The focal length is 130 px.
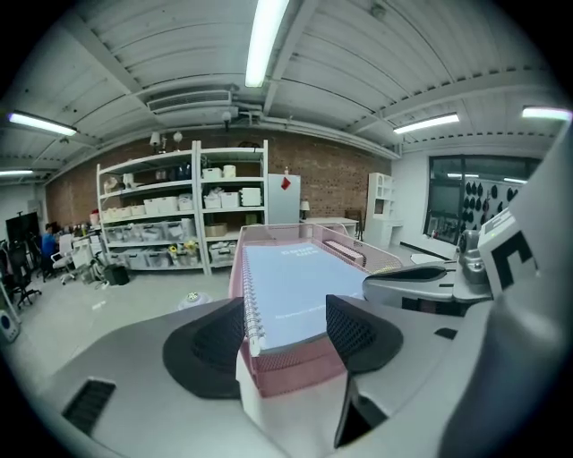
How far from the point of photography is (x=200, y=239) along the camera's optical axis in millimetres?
1753

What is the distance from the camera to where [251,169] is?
7.565 feet

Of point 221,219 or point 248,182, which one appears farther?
point 221,219

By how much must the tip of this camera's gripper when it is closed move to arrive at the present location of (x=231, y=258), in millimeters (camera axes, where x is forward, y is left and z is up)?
(1793, 794, -369)

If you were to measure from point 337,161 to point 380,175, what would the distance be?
1.242 meters

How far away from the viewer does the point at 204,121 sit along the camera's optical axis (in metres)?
1.766

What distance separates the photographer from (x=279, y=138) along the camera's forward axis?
2.323 metres

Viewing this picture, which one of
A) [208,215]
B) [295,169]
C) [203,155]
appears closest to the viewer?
[203,155]

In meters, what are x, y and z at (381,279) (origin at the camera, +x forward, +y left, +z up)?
(0.132, -0.112, -0.057)

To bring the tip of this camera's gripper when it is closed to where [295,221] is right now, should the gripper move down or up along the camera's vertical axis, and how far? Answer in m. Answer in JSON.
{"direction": "up", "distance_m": 0.198}

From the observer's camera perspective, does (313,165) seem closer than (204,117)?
No

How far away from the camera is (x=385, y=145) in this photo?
2.929m

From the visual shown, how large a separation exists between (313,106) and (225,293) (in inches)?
129.56

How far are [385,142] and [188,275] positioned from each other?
532.4 centimetres

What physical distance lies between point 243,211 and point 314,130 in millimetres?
2016

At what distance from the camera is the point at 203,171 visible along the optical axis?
1.647m

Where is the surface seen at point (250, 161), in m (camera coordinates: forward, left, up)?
(2.224, 0.615, 1.231)

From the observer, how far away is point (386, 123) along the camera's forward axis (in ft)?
6.045

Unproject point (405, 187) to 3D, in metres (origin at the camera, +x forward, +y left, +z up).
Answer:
(2.896, -3.287, 1.180)

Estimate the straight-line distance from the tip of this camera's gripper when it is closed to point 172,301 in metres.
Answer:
1.977

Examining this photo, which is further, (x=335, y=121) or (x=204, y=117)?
(x=335, y=121)

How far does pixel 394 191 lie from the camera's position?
3162mm

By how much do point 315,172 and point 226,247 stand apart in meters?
2.233

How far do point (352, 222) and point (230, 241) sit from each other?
7.512 feet

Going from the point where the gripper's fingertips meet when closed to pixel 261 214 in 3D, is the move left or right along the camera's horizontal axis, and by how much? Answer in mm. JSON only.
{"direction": "left", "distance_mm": 379}

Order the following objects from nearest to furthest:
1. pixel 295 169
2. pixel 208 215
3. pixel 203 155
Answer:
pixel 203 155 → pixel 208 215 → pixel 295 169

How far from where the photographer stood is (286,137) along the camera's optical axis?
2348mm
